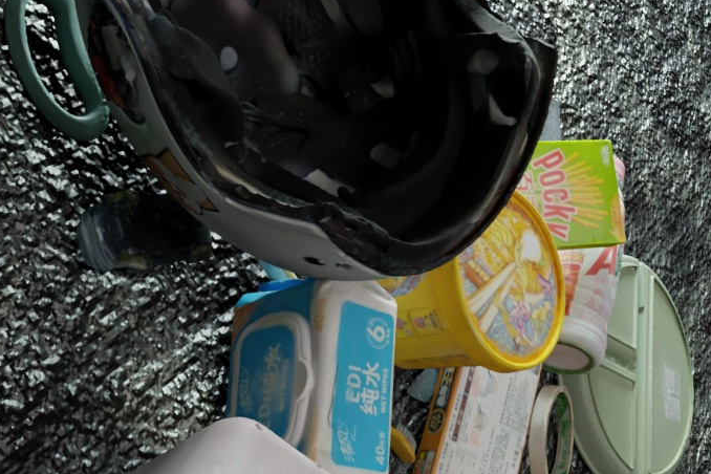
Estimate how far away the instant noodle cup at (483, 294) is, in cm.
63.4
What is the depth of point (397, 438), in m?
0.622
